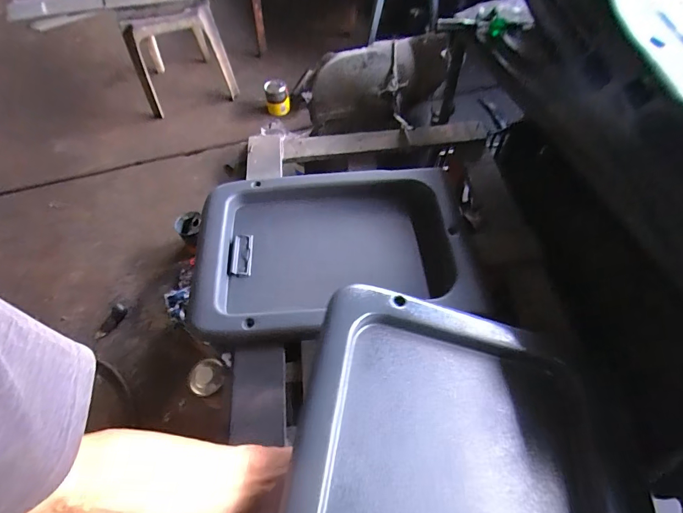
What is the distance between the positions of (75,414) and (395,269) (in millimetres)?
467

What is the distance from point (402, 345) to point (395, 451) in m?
0.111

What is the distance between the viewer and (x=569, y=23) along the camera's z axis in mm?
709

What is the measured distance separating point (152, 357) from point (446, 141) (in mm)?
1038

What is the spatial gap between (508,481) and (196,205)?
1417 mm

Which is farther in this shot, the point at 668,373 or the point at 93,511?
the point at 668,373

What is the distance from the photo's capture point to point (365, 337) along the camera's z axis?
443 millimetres

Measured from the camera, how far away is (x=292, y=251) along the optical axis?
2.193 ft

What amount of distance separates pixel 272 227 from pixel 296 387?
353 mm

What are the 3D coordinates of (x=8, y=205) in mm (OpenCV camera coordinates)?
(-1283, -198, 1506)

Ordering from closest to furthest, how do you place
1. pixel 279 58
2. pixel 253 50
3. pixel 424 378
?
1. pixel 424 378
2. pixel 253 50
3. pixel 279 58

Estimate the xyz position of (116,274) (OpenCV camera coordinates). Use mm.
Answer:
(-793, 63, 1375)

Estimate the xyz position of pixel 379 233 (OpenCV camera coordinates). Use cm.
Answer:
(6.3, -3.9, 65.1)

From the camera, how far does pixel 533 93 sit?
2.953ft

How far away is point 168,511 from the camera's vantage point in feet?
1.073

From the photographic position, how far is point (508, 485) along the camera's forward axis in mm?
406

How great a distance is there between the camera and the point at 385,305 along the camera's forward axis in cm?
44.5

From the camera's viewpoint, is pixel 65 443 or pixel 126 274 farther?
pixel 126 274

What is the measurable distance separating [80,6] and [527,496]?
6.438 ft

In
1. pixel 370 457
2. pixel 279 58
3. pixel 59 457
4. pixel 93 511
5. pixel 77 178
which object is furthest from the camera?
pixel 279 58

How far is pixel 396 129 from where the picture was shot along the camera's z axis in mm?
778

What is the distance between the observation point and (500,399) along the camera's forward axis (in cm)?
44.9

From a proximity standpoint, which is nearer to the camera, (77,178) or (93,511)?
(93,511)
